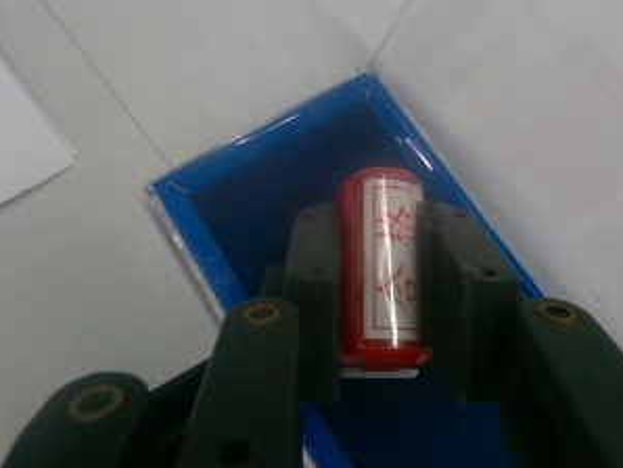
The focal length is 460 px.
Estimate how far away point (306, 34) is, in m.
0.18
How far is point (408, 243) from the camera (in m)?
0.09
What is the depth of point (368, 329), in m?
0.09
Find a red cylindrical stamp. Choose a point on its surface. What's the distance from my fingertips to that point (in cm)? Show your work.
Where the fingertips would meet: at (375, 243), depth ~ 11.2 cm
Red cylindrical stamp: at (381, 193), depth ~ 9.5 cm
Ahead = object depth - fingertip depth = 9.5 - 11.2 = -1.7 cm
Right of the fingertips ~ 0.0 cm
Down from the fingertips ~ -1.1 cm
Straight-line distance = sqrt(ahead**2 + right**2 + down**2) = sqrt((-1.7)**2 + 0.0**2 + (-1.1)**2) = 2.0 cm
